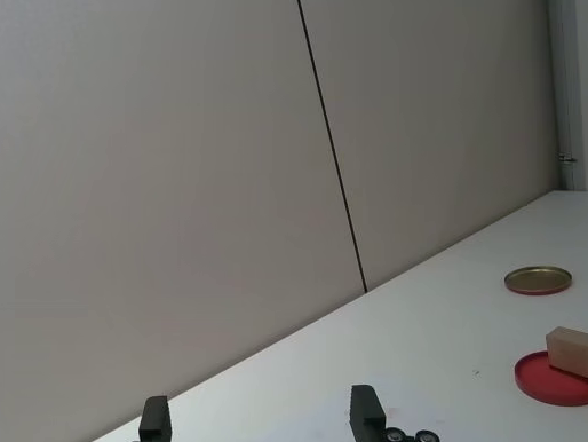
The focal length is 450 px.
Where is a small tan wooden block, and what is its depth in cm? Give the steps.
Location: (573, 352)
Endpoints: (569, 371), (579, 331)
Apparent size = √((579 - 569)² + (371 - 331)²) = 41 px
True size ≈ 3.4 cm
Depth = focal length · true size / apparent size = 450 · 3.4 / 41 = 37.3 cm
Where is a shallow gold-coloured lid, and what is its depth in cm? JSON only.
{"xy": [530, 281], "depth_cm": 52.8}
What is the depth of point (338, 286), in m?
0.615
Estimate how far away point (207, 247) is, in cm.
52.3
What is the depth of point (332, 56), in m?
0.560
